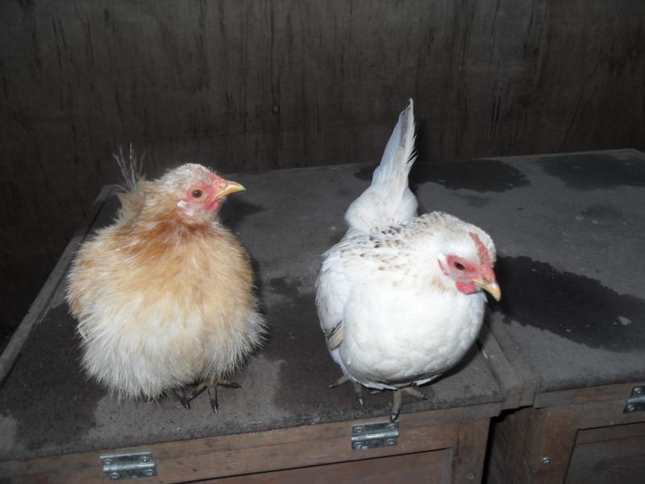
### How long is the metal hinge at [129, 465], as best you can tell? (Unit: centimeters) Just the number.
5.0

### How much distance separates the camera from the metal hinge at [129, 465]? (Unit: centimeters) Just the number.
60.0

